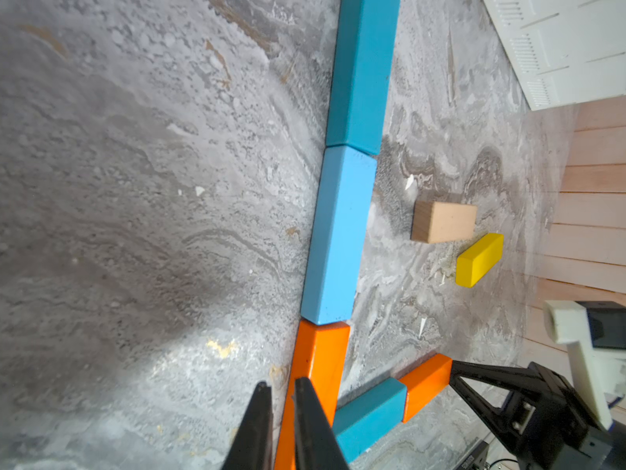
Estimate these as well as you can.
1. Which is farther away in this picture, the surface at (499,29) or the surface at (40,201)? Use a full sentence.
Comparing how far the surface at (499,29) and the surface at (40,201) are from the camera, the farther is the surface at (499,29).
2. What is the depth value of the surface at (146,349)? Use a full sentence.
Judging by eye, the surface at (146,349) is 9.2 centimetres from the camera.
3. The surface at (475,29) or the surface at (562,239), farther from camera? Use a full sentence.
Comparing the surface at (562,239) and the surface at (475,29), the more distant object is the surface at (562,239).
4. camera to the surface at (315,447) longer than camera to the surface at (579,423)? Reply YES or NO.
NO
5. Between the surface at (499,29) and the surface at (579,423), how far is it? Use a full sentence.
The straight-line distance between the surface at (579,423) and the surface at (499,29) is 32.3 centimetres.
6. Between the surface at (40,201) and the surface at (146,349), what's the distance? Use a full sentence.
From the surface at (40,201) to the surface at (146,349) it is 5.8 centimetres.
